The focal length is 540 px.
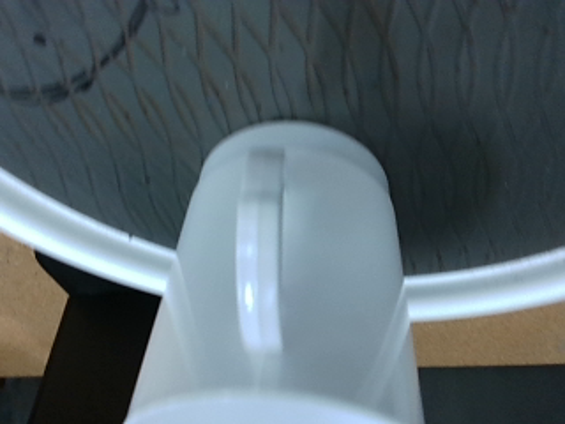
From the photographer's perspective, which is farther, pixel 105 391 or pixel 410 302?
pixel 105 391

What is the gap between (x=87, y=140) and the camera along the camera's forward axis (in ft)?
0.558

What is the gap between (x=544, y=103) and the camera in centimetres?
14.9

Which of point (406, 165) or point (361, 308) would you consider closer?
point (361, 308)

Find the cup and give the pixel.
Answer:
(283, 265)

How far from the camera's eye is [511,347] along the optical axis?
2.180 ft

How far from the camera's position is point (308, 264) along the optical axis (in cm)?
12.5

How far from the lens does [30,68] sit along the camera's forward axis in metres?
0.150

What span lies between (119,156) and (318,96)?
0.226 ft

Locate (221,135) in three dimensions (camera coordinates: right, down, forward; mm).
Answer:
(-21, -23, 166)

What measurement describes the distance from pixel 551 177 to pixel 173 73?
0.388ft

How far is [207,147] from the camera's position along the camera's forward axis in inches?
6.69

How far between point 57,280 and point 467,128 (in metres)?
0.477

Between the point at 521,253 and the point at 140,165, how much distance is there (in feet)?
0.453

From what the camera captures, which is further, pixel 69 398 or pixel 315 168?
pixel 69 398

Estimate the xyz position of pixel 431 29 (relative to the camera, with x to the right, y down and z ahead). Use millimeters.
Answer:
(35, -45, 134)

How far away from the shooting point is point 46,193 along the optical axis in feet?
0.623

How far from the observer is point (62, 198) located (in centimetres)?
19.2
